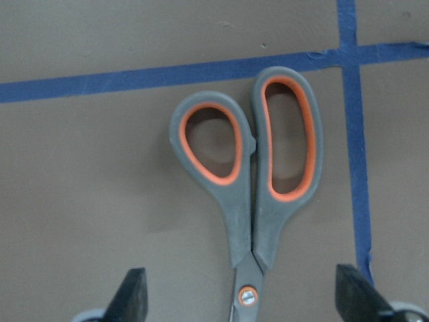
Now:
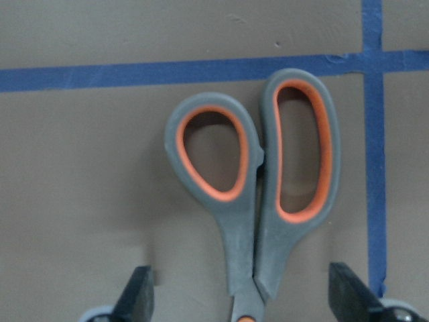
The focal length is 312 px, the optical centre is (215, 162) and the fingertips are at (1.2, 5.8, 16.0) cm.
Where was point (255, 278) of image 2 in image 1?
[253, 251]
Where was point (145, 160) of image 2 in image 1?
[153, 153]
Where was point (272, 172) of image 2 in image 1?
[264, 158]
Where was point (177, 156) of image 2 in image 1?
[180, 148]
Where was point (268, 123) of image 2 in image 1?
[258, 116]
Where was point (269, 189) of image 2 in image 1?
[262, 173]
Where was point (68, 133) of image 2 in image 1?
[86, 133]
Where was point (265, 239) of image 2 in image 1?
[260, 216]
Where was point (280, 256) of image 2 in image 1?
[274, 231]
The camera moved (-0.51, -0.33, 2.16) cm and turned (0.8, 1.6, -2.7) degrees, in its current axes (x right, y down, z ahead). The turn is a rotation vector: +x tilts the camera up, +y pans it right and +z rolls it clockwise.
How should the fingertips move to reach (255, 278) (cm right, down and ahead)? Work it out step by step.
Same point in image 1: (253, 251)
Lens distortion: small
Without the rotation = (253, 251) rotated by (-0.8, -1.6, 2.7) degrees = (240, 257)
Shift in y = 257 - 278 = -21 px
Pixels from centre = 257 - 162 = 95 px
Depth = (focal length * move down - pixels from centre * move ahead) / shift = (312 * (-0.33) - 95 * 2.16) / (-21) = (-102.96 - 205.2) / (-21) = -308.16 / (-21) = 14.7 cm
Right of the camera = (x - centre x) * depth / focal length = (255 - 215) * 14.7 / 312 = 1.9 cm
Down from the camera = (y - centre y) * depth / focal length = (278 - 162) * 14.7 / 312 = 5.5 cm
Offset = (right, down, depth) - fingertips = (1.9, 5.5, 14.7) - (1.2, 5.8, 16.0) = (0.7, -0.3, -1.3) cm
Between the fingers? yes
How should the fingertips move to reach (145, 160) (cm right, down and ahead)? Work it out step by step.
Same point in image 1: (153, 153)
Lens distortion: small
Without the rotation = (153, 153) rotated by (-0.8, -1.6, 2.7) degrees = (144, 154)
Shift in y = 154 - 160 = -6 px, too small to triangulate
Depth by eye: about 14.6 cm
Right of the camera = (x - centre x) * depth / focal length = (145 - 215) * 14.6 / 312 = -3.3 cm
Down from the camera = (y - centre y) * depth / focal length = (160 - 162) * 14.6 / 312 = -0.1 cm
Offset = (right, down, depth) - fingertips = (-3.3, -0.1, 14.6) - (1.2, 5.8, 16.0) = (-4.5, -5.9, -1.4) cm
Between the fingers? no
